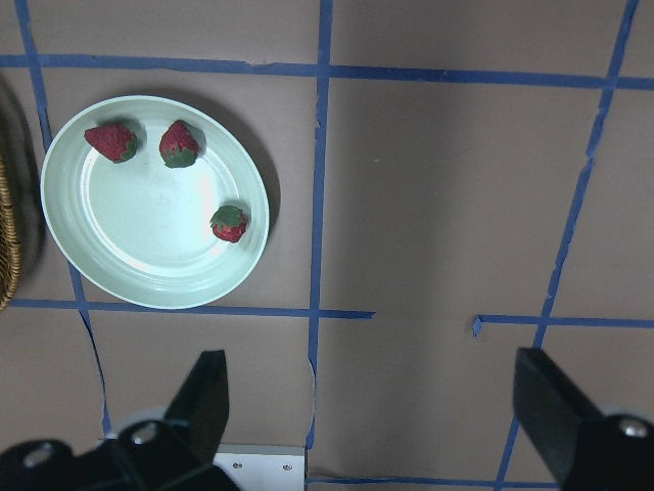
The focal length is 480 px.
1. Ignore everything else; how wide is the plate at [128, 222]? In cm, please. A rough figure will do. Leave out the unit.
19
